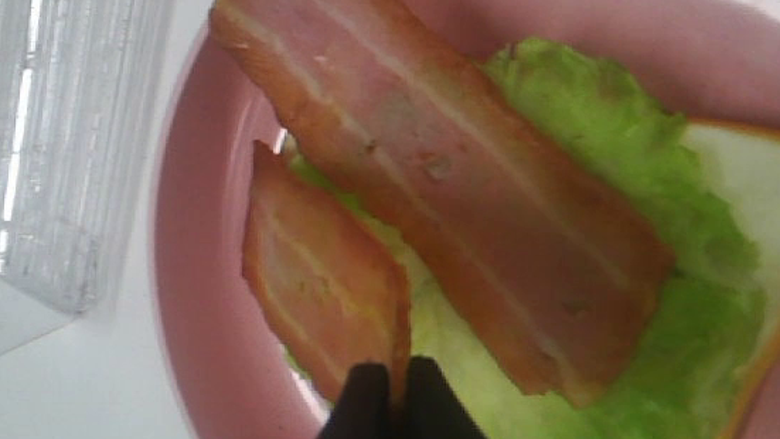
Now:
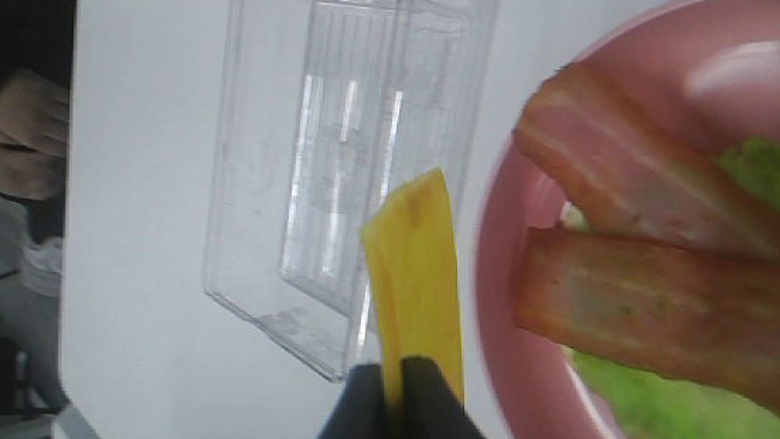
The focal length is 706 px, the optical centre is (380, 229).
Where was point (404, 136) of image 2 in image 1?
[71, 20]
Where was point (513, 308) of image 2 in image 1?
[214, 267]
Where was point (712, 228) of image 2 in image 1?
[471, 163]
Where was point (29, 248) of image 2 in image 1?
out of view
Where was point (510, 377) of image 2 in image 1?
[207, 363]
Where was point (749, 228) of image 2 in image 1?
[518, 164]
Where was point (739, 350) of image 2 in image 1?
[498, 330]
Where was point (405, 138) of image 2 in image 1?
[73, 22]
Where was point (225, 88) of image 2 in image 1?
out of view
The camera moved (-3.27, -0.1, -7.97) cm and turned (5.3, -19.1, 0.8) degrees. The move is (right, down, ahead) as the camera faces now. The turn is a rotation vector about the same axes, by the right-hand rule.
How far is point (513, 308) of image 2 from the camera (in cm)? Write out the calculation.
Same point in image 1: (214, 267)
Lens distortion: small
With the camera's turn undone = (214, 267) rotated by (-5.3, 19.1, -0.8) degrees = (453, 333)
Shift in x = 453 − 513 = -60 px
Pixels from centre = 453 − 380 = 73 px
Depth = (focal length × move right − pixels from centre × move ahead) / shift = (706 × (-3.27) − 73 × (-7.97)) / (-60) = (-2308.62 − (-581.81)) / (-60) = -1726.81 / (-60) = 28.8 cm
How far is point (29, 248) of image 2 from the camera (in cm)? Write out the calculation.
Same point in image 1: out of view, so can't triangulate
Depth ≈ 101.5 cm
